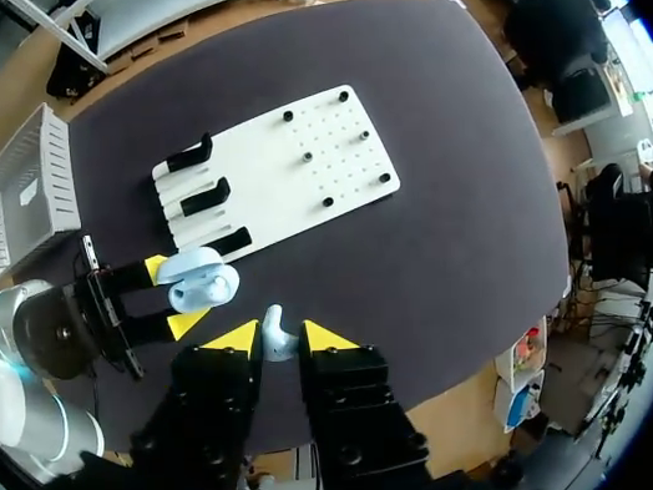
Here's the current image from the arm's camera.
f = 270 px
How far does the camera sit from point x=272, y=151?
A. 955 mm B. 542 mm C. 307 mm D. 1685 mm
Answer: C
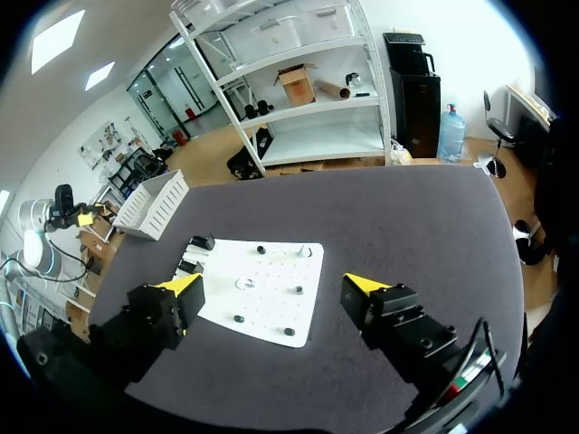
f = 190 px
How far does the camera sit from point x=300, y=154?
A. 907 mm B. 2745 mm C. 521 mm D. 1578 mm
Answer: D
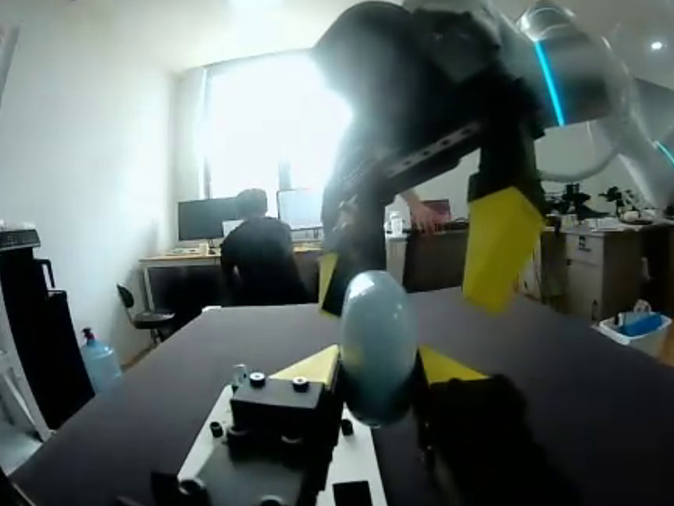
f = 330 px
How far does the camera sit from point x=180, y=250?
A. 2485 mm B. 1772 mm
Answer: A
